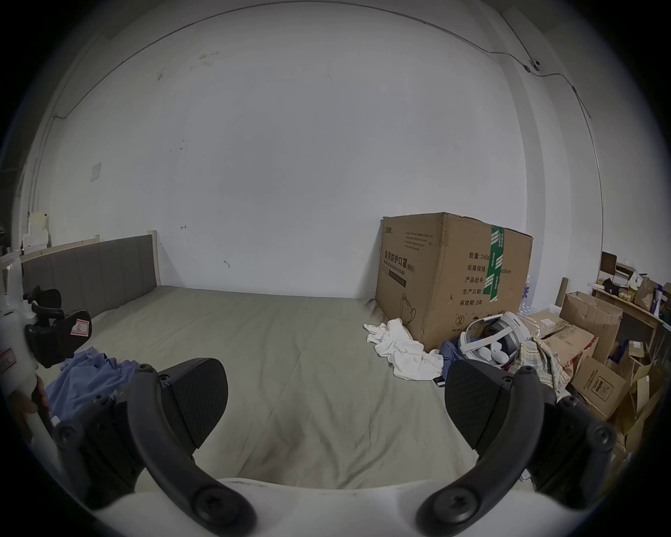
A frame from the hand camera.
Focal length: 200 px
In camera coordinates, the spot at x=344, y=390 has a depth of 45.8 centimeters.
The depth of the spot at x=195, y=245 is 105.6 centimeters.
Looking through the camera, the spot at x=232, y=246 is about 108.4 centimeters away.
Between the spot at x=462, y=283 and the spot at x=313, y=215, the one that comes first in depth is the spot at x=462, y=283.
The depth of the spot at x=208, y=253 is 107.7 centimeters.
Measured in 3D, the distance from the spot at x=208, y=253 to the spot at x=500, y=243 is 148.2 centimeters.
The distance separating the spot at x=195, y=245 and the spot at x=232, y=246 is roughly 27.1 centimeters.
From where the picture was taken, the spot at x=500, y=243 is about 55.5 centimeters away.
